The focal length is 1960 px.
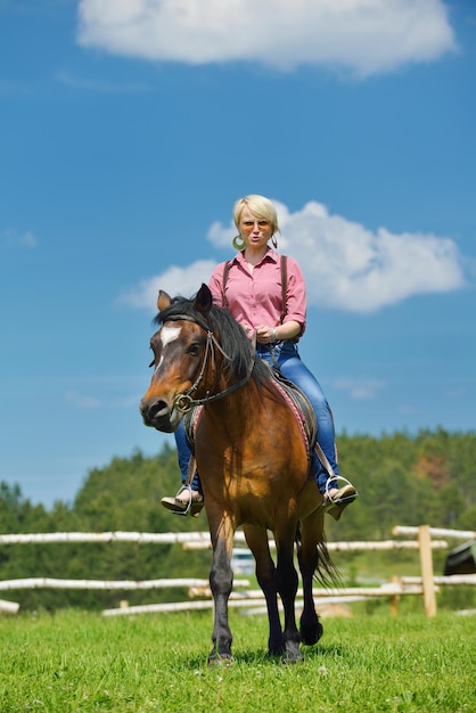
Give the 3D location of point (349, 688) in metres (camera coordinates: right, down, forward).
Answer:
(0.59, 1.76, 10.37)

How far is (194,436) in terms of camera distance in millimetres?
13461

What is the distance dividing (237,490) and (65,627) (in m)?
10.1

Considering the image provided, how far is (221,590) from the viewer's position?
12.3 metres

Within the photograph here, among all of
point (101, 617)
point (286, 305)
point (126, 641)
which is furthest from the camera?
point (101, 617)

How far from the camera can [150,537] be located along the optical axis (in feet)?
95.0

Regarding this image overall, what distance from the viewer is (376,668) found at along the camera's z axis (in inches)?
472

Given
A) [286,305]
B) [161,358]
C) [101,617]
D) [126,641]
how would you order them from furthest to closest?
1. [101,617]
2. [126,641]
3. [286,305]
4. [161,358]

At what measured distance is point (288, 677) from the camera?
1113 centimetres

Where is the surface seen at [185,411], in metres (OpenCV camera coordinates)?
(-0.31, 0.33, 11.58)

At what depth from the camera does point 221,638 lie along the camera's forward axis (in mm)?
12305

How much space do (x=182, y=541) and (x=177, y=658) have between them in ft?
52.3

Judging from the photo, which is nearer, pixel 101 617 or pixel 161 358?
pixel 161 358

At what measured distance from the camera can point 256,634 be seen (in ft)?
64.7

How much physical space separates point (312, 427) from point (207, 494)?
1.41m

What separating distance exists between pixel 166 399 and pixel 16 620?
1477cm

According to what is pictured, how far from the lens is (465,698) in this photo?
1000 cm

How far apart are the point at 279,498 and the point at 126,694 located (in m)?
2.69

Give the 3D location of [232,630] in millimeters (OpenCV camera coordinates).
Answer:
(-55, 2914, 20812)

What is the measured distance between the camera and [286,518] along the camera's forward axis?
42.4ft

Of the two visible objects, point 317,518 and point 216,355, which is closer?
point 216,355

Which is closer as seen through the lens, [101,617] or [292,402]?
[292,402]

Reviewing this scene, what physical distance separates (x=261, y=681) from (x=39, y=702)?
4.55 ft
